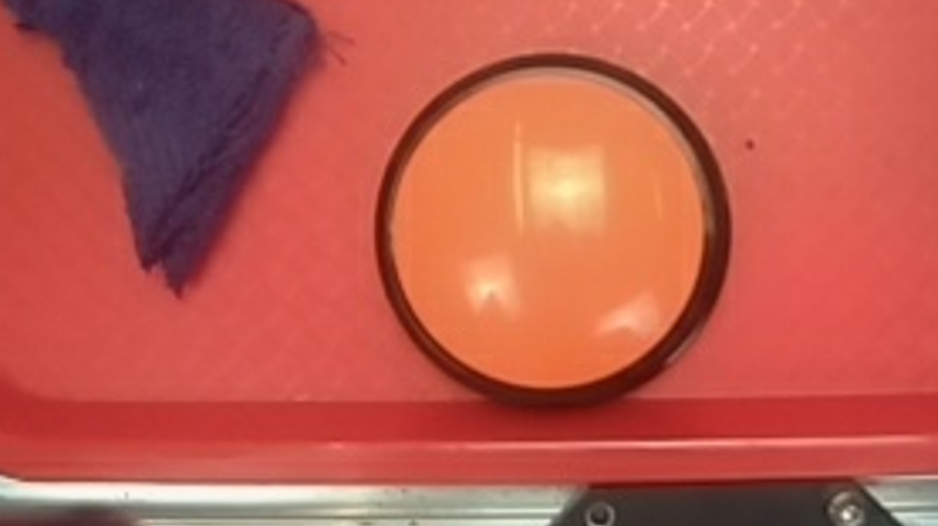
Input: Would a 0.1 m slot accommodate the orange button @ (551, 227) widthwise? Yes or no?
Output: yes
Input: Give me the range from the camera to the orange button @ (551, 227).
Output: 24.3 cm
